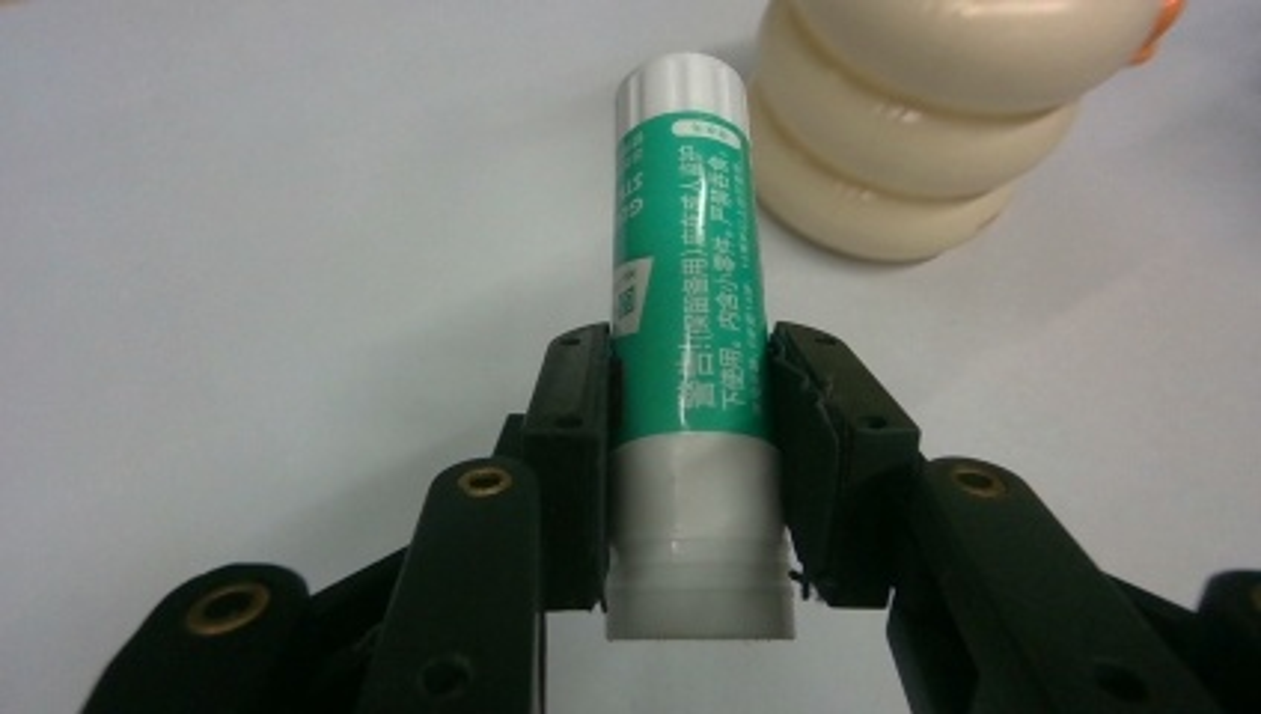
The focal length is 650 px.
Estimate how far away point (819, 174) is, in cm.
21.1
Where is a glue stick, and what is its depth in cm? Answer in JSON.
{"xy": [697, 572], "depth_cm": 8.2}
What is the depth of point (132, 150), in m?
0.24
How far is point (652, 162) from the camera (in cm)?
12.2
